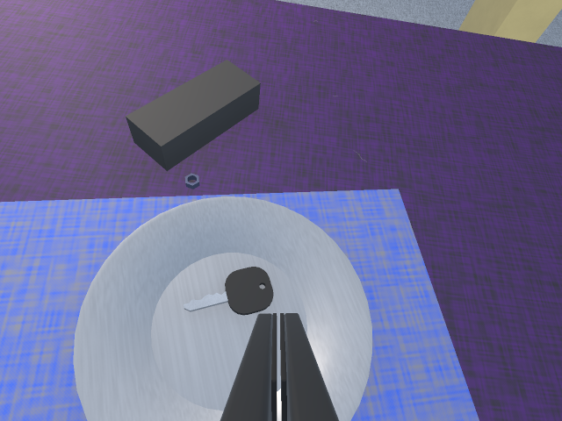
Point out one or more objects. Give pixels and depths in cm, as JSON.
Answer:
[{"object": "block", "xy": [194, 113], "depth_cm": 26.2}, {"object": "key", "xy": [240, 293], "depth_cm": 21.5}, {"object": "plate", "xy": [205, 347], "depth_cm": 20.0}, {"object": "nut", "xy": [190, 178], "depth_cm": 26.1}]

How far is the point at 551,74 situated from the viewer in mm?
393

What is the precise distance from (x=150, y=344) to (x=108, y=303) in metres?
0.032

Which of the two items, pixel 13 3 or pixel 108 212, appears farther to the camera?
pixel 13 3

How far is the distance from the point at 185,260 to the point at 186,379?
0.068 m

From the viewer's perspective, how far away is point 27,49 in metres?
0.315

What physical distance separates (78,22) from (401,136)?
0.323 m

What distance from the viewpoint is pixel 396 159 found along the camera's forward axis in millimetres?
299

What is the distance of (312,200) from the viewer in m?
0.266

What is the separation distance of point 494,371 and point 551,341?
4.9 centimetres

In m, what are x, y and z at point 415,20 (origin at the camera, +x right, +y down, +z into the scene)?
(0.754, -1.063, 2.004)

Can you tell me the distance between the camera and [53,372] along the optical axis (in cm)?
18.9

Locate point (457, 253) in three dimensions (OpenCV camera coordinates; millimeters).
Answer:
(127, 31, 257)

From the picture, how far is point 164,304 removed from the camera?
210 millimetres

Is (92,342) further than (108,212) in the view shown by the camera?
No

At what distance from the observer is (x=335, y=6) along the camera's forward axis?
6.497 feet

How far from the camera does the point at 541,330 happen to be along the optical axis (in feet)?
0.768

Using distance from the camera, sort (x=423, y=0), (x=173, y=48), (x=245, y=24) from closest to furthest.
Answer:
(x=173, y=48)
(x=245, y=24)
(x=423, y=0)
